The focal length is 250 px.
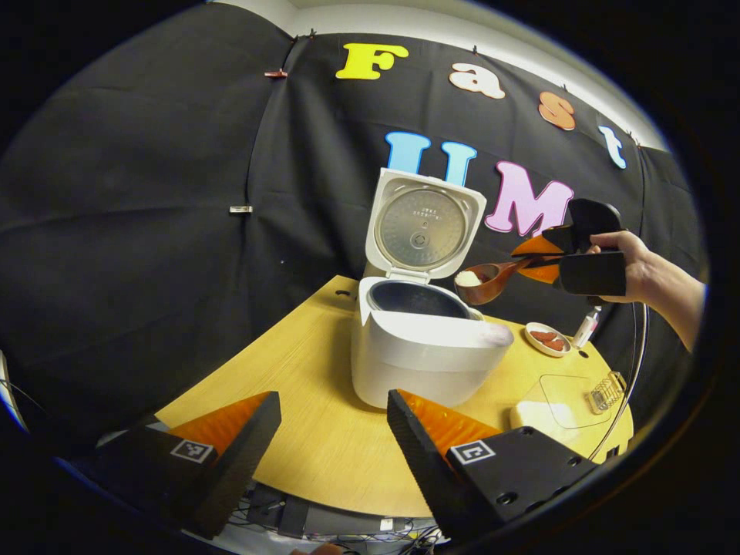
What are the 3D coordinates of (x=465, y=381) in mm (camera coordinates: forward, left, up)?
(326, -152, -177)

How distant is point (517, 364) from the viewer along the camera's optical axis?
0.543 metres

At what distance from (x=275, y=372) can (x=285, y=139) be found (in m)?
0.935

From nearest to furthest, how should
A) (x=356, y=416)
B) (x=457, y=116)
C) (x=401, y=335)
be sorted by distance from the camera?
(x=401, y=335), (x=356, y=416), (x=457, y=116)

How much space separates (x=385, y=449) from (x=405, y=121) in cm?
106.0

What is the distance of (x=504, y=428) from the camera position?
319mm

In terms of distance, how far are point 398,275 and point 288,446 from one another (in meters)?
0.457

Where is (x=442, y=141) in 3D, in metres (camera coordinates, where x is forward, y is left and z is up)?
(0.757, -0.289, 0.566)

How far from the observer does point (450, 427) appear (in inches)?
3.67

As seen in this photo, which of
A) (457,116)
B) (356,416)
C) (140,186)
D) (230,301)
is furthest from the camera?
(230,301)

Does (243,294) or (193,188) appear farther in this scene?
(243,294)

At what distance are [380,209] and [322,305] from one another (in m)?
0.355

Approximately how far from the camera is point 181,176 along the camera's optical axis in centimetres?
51.0

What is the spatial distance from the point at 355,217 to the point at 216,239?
52.4 cm

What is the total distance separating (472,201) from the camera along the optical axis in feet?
1.559

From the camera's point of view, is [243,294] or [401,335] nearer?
[401,335]

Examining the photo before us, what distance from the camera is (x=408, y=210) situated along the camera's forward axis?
0.498 metres

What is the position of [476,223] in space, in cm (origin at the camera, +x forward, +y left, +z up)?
(50.7, -24.3, 13.5)

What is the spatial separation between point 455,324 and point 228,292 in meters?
0.885

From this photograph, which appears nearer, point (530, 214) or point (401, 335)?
point (401, 335)

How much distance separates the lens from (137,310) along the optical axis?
1.547 feet

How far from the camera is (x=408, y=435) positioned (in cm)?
9.8

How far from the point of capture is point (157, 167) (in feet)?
1.365
